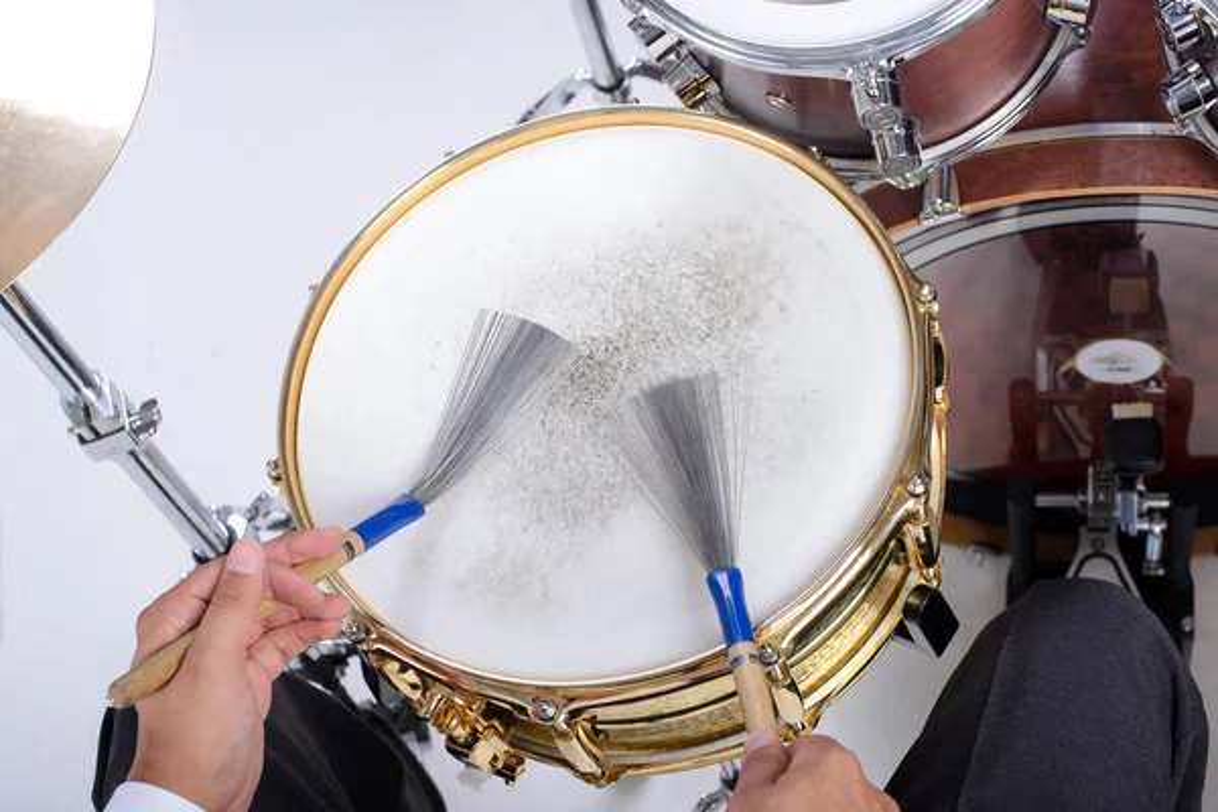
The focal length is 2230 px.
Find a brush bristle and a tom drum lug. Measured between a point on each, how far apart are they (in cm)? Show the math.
Brush bristle: at (691, 461), depth ≈ 121.0 cm
Tom drum lug: at (681, 68), depth ≈ 138.6 cm
Gap in the image plane ≈ 24.1 cm
Depth gap = 138.6 - 121.0 = 17.6 cm
Straight-line distance = √(gap in the image plane² + depth gap²) = √(24.1² + 17.6²) = 29.8 cm
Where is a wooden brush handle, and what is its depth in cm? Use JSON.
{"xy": [183, 644], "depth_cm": 110.3}
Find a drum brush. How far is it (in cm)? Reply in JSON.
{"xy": [449, 457], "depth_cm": 125.3}
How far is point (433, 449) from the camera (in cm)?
125.7
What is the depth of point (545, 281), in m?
1.284
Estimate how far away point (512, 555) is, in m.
1.230
